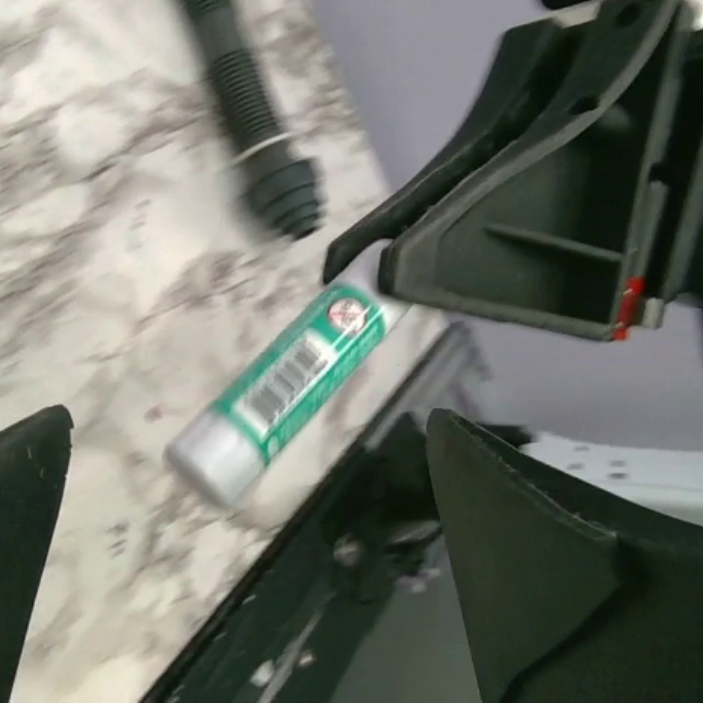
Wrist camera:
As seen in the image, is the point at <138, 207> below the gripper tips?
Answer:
No.
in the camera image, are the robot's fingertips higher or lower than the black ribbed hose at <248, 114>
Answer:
In the camera image, the robot's fingertips appear lower than the black ribbed hose at <248, 114>.
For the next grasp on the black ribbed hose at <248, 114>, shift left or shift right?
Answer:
The black ribbed hose at <248, 114>? left.
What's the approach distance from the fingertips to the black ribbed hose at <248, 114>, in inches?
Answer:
The black ribbed hose at <248, 114> is 15 in ahead.
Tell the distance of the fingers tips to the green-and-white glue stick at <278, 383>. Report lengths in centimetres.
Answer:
I estimate 2 cm.
